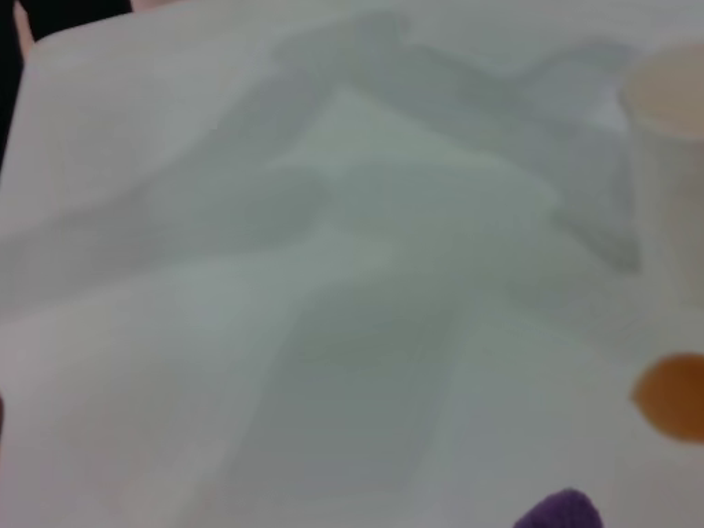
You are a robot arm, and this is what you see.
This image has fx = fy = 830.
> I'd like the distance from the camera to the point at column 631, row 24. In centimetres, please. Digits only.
51.9
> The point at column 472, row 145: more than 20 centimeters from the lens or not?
Yes
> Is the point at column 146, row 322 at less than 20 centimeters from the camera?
No
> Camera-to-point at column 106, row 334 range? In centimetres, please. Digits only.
38.1
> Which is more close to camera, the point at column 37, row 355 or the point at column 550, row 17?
point at column 37, row 355
